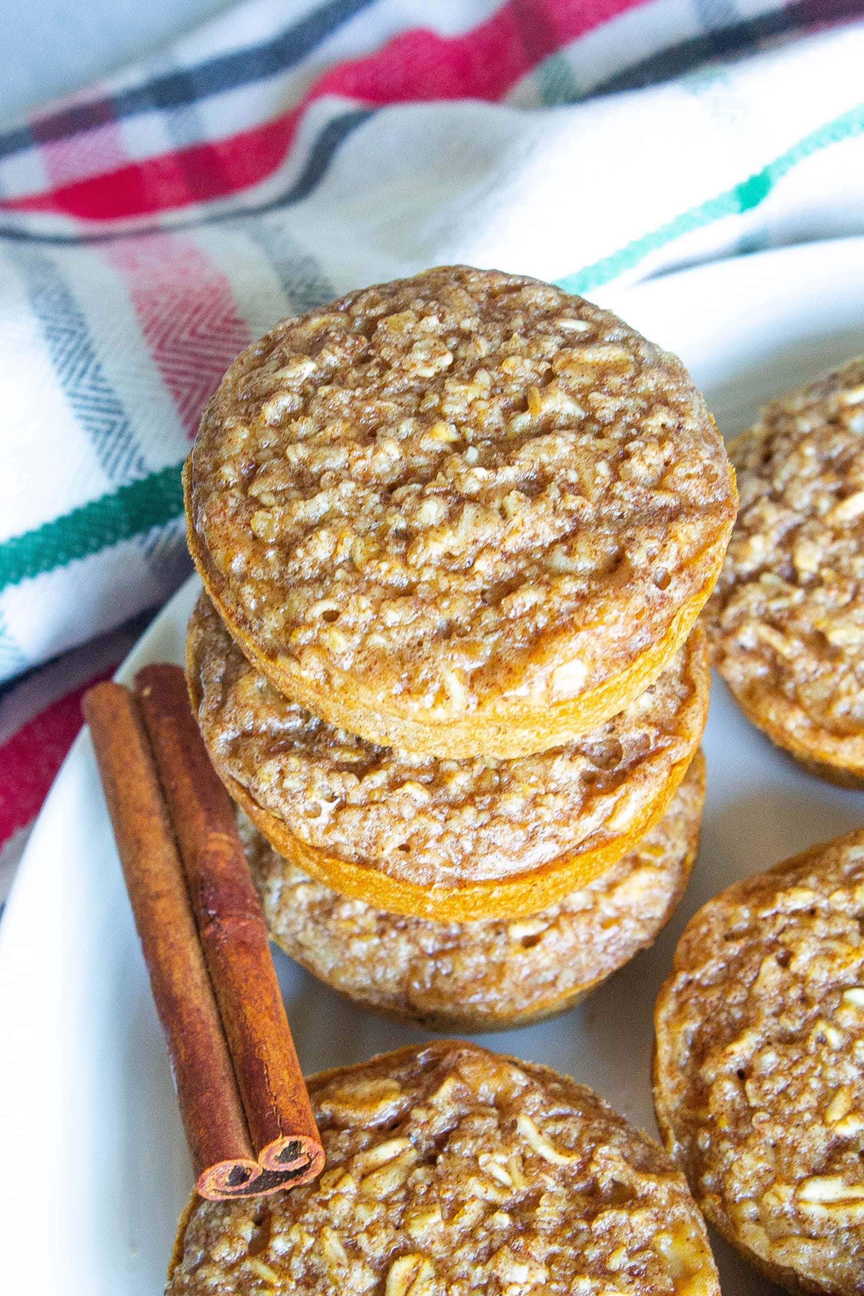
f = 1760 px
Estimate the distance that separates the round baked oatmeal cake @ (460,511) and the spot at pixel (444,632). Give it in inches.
0.6 inches
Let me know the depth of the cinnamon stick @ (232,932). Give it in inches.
9.8 inches
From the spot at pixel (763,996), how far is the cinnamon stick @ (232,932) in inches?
3.0 inches
